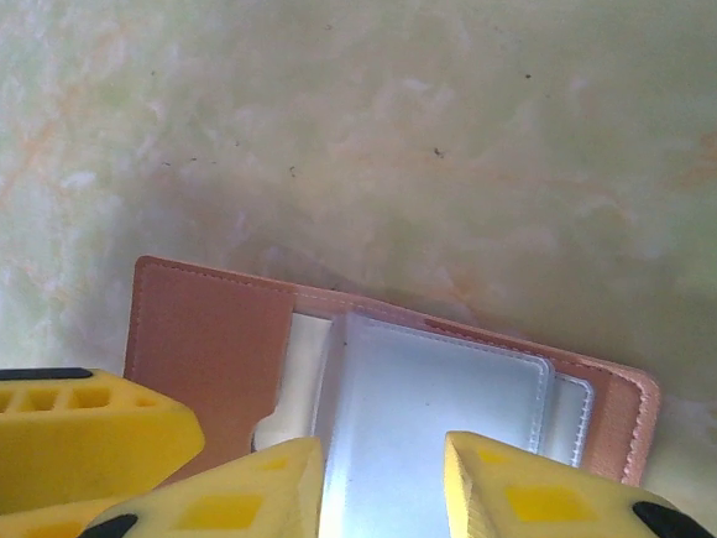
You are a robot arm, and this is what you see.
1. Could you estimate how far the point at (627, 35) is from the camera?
4.4 in
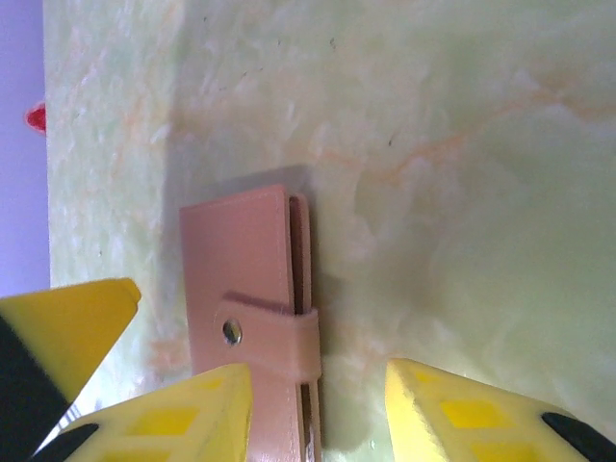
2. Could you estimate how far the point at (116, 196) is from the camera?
10.9 in
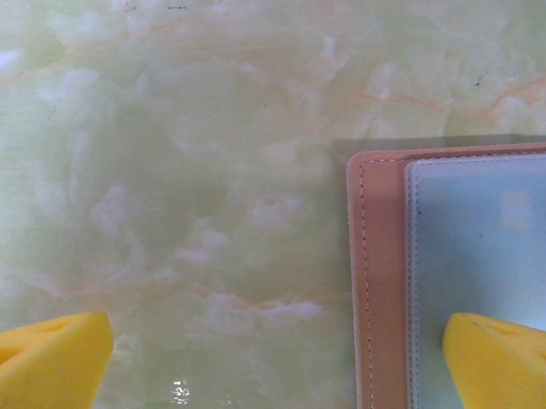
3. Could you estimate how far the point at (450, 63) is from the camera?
4.1 in
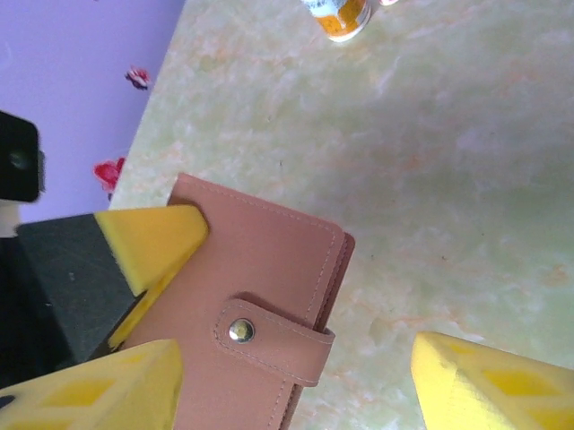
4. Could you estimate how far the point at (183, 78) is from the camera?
20.1 in
